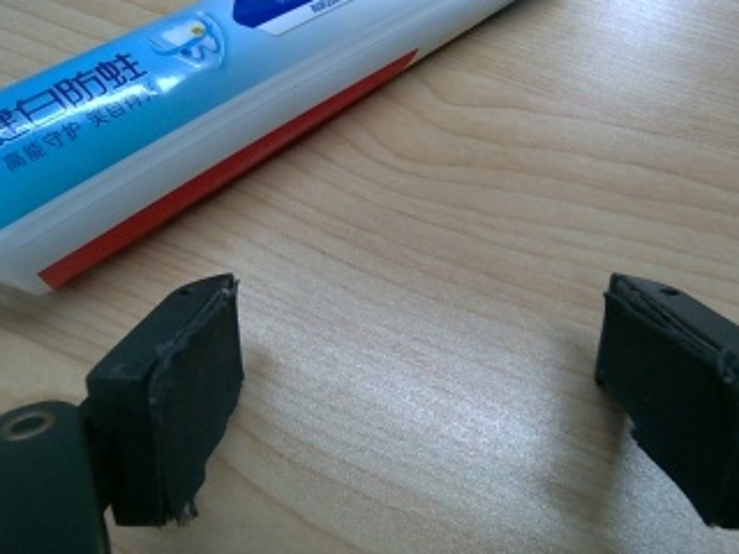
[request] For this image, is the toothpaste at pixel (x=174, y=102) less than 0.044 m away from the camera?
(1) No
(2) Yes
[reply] (1) No
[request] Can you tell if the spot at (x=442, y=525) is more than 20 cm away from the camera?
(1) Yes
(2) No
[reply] (2) No
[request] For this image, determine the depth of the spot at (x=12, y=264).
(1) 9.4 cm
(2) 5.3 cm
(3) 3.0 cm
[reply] (1) 9.4 cm
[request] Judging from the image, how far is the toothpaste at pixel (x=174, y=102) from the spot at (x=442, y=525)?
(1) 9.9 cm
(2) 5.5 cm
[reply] (1) 9.9 cm
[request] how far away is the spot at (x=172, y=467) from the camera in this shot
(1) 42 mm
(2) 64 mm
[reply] (2) 64 mm
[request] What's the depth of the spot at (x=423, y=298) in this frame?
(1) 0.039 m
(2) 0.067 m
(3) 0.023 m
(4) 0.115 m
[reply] (4) 0.115 m
